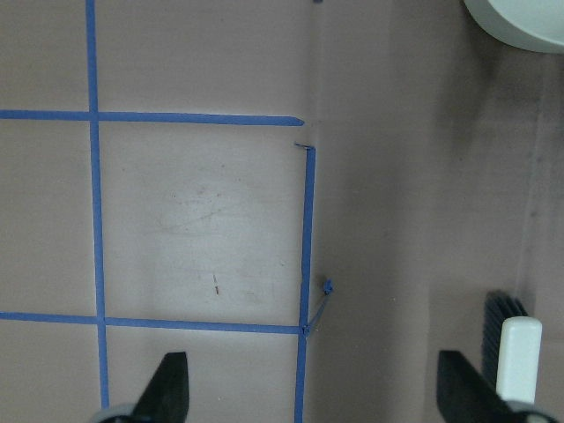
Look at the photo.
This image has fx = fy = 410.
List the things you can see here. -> blue lines, a brush, a pale rounded object, gripper fingers
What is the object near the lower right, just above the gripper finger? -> A brush with dark bristles
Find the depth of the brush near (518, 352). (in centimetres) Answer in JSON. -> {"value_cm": 41.2}
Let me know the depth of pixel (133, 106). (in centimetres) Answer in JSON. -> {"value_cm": 44.8}
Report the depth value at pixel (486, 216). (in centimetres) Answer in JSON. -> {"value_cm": 44.8}
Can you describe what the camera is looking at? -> The camera looks down at a plain greyish-brown surface marked with blue lines that form a grid on the left side. A brush with dark bristles and a white part lies at the lower right, and part of a pale rounded object shows in the upper right corner. Dark gripper fingers poke in along the bottom edge.
